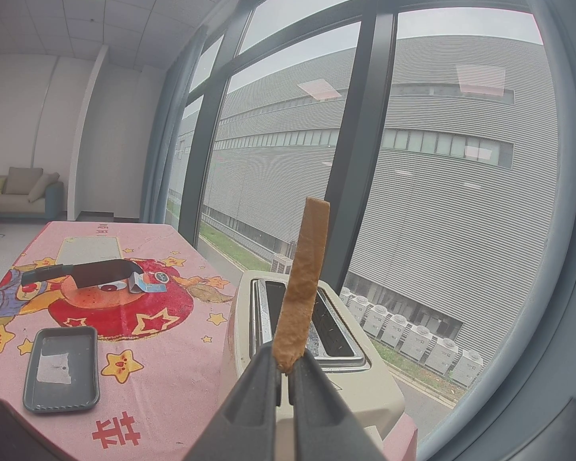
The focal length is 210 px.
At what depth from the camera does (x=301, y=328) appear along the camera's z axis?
0.078 metres

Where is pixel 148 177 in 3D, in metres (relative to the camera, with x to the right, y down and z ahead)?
(-1.664, -0.651, 2.159)

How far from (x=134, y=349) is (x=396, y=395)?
356 millimetres

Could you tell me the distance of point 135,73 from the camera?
2616 millimetres

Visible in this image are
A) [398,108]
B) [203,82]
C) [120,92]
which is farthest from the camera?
[120,92]

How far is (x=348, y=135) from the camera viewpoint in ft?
2.157

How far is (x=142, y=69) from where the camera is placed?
8.621ft

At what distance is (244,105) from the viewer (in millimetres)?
1315

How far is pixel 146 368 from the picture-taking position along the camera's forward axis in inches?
8.87

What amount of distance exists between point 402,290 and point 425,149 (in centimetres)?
43.9

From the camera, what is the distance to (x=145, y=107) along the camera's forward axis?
289.6 cm

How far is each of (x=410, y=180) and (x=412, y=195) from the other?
0.049 metres

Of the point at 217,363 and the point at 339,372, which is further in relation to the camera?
the point at 217,363

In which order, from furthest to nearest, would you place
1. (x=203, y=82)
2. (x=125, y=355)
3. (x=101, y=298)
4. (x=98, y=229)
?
(x=203, y=82), (x=98, y=229), (x=101, y=298), (x=125, y=355)

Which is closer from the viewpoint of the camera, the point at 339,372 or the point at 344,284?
the point at 339,372

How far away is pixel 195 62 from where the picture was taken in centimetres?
189.8

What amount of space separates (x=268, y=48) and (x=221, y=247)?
138.2 cm

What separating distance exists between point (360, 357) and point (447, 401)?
678 millimetres

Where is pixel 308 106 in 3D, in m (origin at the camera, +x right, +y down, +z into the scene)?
(0.097, -0.577, 0.883)

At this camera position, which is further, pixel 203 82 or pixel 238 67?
pixel 203 82

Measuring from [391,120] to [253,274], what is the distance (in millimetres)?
681

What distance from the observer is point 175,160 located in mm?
2203

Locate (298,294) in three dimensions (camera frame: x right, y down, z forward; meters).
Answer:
(0.005, 0.027, 0.084)
